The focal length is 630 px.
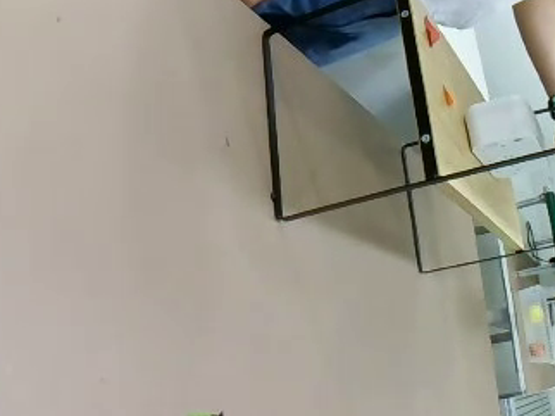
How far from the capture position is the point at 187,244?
1.511 ft

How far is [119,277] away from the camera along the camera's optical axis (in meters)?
0.394

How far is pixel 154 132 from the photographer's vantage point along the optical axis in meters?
0.459

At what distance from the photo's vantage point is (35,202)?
1.139ft

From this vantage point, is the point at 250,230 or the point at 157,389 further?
the point at 250,230

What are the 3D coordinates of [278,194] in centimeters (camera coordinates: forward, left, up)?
(59.0, -0.1, 1.3)

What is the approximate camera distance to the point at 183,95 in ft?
1.635

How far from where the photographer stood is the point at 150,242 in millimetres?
427

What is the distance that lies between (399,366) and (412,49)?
405 mm

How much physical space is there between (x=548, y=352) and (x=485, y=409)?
140.6 cm

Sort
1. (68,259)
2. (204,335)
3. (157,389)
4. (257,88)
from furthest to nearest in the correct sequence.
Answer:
(257,88) > (204,335) > (157,389) > (68,259)

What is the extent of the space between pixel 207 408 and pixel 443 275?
26.25 inches

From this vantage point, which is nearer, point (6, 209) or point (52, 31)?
point (6, 209)

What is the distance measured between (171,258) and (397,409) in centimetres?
40.8

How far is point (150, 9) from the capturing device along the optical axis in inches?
19.13

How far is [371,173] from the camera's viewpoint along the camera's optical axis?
0.820 m

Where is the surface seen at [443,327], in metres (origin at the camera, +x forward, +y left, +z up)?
(0.948, -0.261, -0.187)

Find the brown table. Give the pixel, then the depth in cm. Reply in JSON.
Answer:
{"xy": [66, 228], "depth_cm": 36.5}
